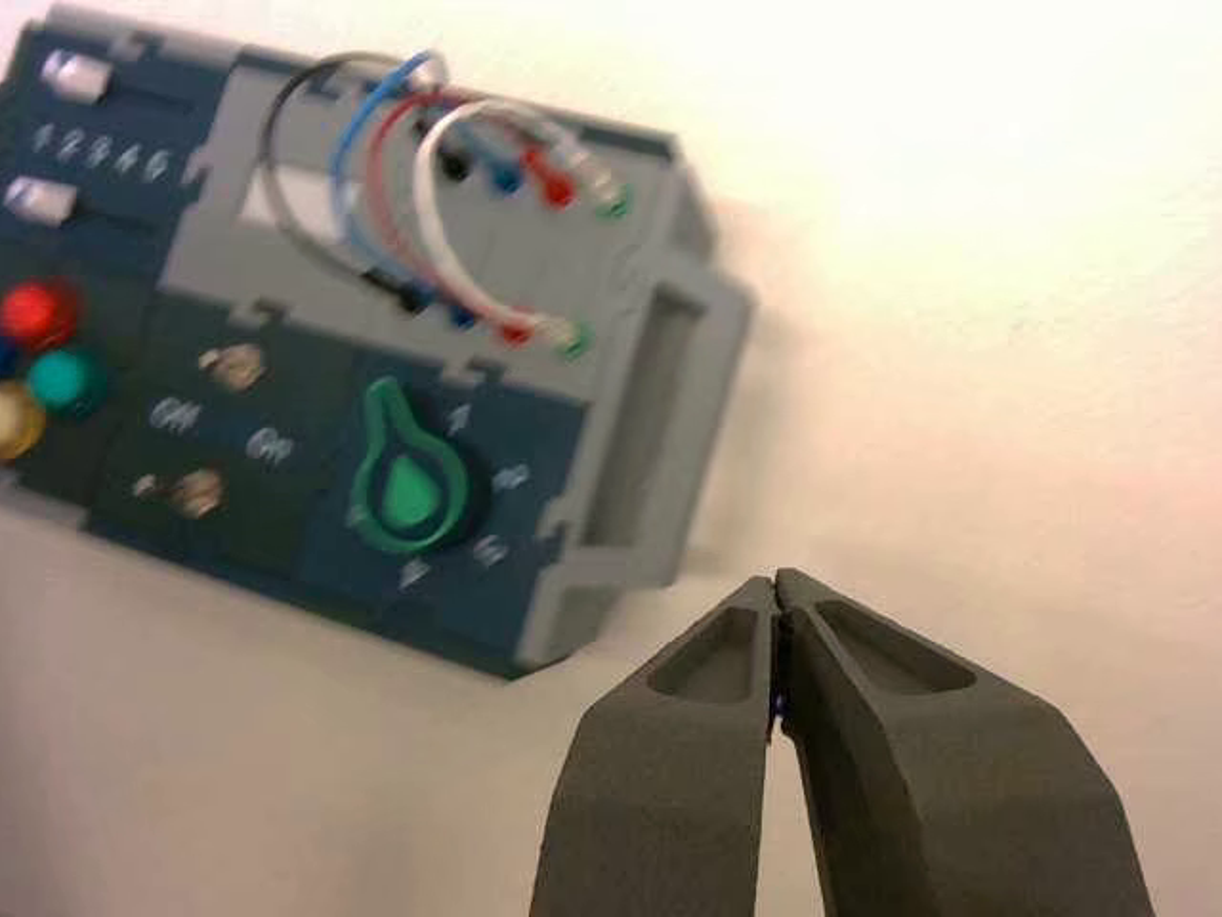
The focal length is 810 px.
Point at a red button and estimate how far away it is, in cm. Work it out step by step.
Location: (39, 314)
Endpoints: (37, 281), (37, 352)
Apparent span = 352 - 281 = 71 px
Physical span ~ 3.0 cm
Depth = focal length * physical span / apparent span = 810 * 3.0 / 71 = 34.2 cm
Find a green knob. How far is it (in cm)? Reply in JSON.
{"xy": [409, 486], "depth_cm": 29.4}
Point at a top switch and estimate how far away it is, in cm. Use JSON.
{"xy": [73, 71], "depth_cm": 34.3}
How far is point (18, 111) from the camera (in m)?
0.36
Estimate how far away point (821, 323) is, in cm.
38.6
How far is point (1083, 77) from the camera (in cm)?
37.7
